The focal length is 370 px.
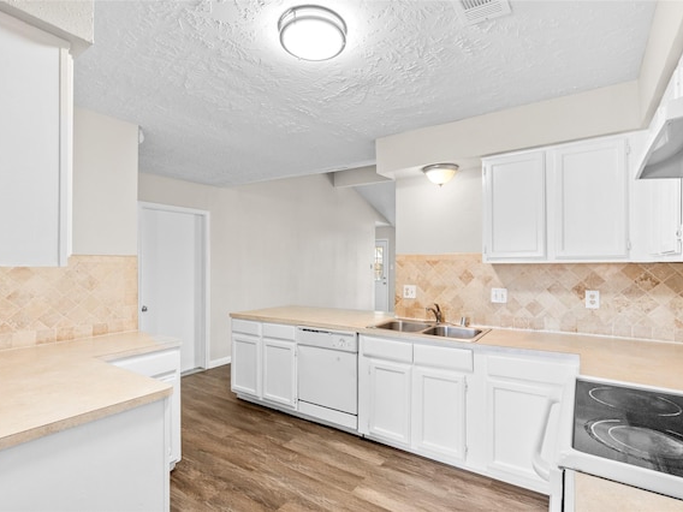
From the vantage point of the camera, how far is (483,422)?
2327 millimetres

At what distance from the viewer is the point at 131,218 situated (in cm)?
271

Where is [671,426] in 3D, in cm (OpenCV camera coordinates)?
(104, 53, 113)

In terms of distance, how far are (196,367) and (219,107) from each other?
3499mm

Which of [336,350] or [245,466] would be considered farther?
[336,350]

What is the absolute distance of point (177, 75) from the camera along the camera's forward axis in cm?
210

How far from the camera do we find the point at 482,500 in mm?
2114

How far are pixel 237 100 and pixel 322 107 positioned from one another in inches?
22.2

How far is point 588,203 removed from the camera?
7.43 feet

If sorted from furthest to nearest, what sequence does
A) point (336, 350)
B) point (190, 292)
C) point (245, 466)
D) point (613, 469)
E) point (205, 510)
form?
point (190, 292), point (336, 350), point (245, 466), point (205, 510), point (613, 469)

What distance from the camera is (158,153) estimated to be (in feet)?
11.6

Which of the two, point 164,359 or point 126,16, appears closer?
point 126,16

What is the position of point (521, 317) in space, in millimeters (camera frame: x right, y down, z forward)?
(1354, 466, 2738)

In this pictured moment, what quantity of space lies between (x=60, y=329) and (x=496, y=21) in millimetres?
2955

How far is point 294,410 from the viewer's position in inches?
128

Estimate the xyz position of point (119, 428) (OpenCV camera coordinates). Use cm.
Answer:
(-81, 63, 135)

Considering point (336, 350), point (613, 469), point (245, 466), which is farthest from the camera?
point (336, 350)

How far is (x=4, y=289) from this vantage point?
2.12 metres

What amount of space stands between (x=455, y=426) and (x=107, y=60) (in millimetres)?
2989

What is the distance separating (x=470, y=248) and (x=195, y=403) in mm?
2983

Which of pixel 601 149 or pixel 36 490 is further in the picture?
pixel 601 149

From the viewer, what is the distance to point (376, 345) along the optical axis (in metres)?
2.75

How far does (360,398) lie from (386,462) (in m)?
0.48
